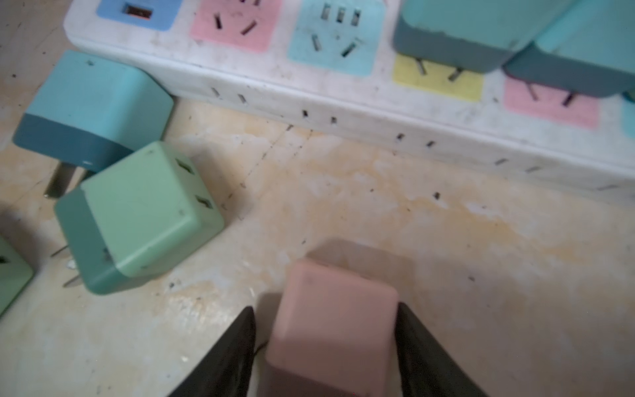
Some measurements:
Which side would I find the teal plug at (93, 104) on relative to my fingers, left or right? Left.
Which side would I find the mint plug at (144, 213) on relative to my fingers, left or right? Left.
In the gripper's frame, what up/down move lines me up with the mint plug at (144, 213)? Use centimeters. Up: 4.5 cm.
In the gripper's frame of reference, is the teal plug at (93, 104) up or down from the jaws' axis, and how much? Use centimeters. Up: 7.8 cm.
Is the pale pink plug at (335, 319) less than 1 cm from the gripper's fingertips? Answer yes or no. No.
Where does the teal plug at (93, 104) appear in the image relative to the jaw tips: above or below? Above.
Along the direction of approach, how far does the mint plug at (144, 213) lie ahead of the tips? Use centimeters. 0.8 cm.
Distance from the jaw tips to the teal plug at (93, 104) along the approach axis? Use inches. 1.3 in.
